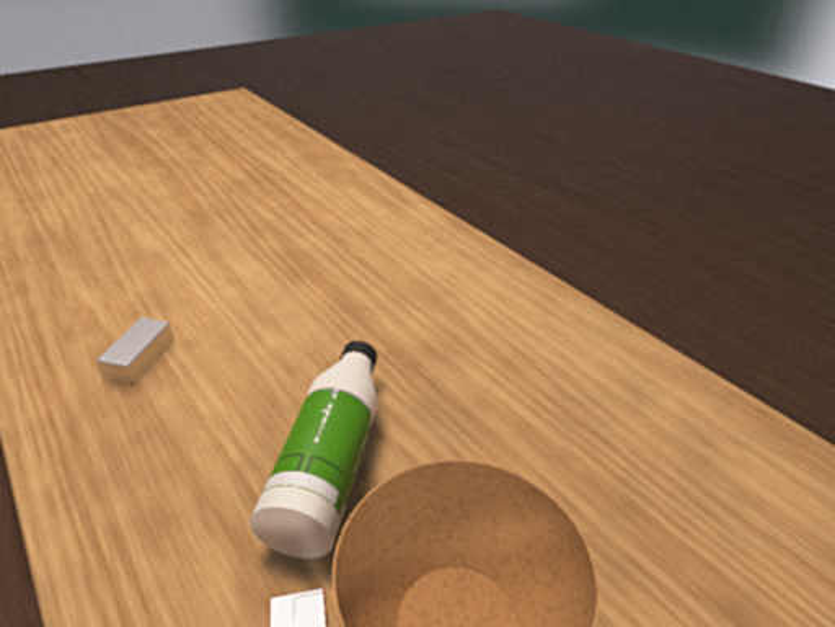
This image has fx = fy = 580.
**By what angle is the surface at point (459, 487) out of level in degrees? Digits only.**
76

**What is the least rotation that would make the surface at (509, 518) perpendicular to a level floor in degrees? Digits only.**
24

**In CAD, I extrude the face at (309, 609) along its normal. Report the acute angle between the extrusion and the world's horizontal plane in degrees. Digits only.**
90

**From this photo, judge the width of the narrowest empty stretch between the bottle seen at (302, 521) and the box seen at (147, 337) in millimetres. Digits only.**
162

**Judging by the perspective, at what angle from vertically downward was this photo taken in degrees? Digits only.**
53

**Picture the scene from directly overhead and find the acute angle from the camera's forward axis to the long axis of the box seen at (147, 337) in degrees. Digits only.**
13

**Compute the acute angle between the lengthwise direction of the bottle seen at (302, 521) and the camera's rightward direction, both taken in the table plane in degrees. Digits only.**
80

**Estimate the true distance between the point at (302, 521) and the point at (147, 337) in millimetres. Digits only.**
260

